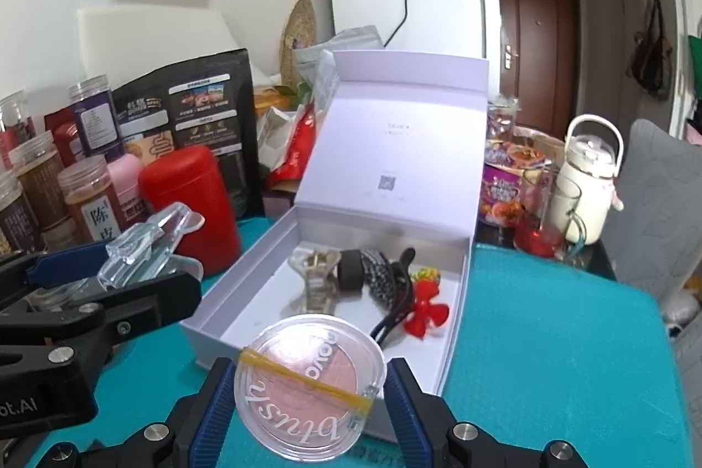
**I'm about to grab the round blush compact @ (310,378). How wide is it? Measure in centimetres. Roughly is fine. Say it as you would aloud.**
five centimetres

**What's the range from the camera to the round blush compact @ (310,378)? Measure in centimetres. Roughly is fine. Say it as you would aloud.**
eleven centimetres

**What distance is there between the round blush compact @ (310,378) and the red canister @ (187,175)? Measure in centimetres. Roughly is fine. Say it as you would aloud.**
thirty-two centimetres

